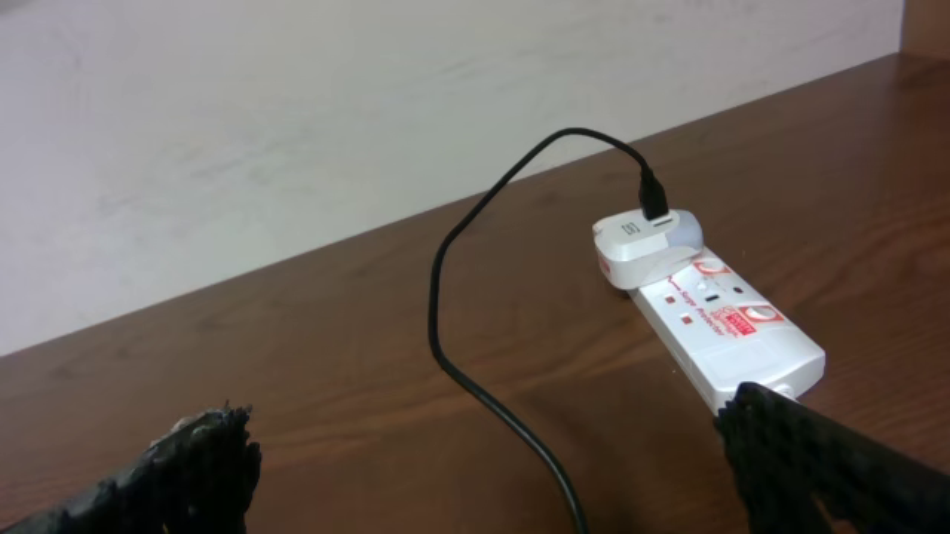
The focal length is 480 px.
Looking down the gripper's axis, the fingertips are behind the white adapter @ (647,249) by 22.5 centimetres.
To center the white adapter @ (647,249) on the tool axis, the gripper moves 11.7 centimetres to the right and 5.3 centimetres down.
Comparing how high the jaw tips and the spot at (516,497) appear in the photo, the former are higher.
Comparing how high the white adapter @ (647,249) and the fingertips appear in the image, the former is higher.
